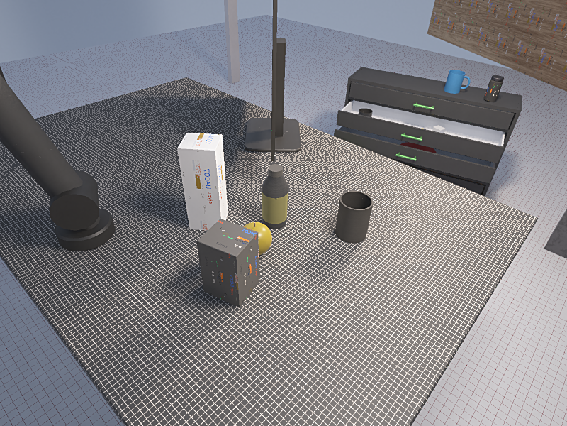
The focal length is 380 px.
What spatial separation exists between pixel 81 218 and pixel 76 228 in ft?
0.08

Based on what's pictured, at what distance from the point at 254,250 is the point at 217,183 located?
0.18m

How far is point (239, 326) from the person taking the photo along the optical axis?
642 mm

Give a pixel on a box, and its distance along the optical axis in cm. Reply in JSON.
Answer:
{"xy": [229, 261], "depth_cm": 61.3}

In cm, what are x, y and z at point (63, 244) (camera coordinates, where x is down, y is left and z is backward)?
(6.3, 43.7, -76.4)

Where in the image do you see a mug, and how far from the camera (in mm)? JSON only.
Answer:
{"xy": [354, 219], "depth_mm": 778}

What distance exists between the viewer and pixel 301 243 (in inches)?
31.97

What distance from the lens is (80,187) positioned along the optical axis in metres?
0.73

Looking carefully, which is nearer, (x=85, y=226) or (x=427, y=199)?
(x=85, y=226)

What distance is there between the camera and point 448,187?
1.00 m

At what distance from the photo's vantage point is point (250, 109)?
4.475ft

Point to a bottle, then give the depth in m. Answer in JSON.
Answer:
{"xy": [274, 198], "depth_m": 0.795}

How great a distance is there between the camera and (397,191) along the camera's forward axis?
3.212 ft

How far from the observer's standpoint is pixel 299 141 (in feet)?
3.80

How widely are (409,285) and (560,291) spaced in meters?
1.41

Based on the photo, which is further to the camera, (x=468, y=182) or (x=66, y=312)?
(x=468, y=182)

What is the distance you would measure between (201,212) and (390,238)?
0.41 metres

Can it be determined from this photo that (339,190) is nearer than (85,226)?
No

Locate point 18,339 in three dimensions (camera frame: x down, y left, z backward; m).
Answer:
(0.471, 0.986, -1.433)

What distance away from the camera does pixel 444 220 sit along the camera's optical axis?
2.916ft
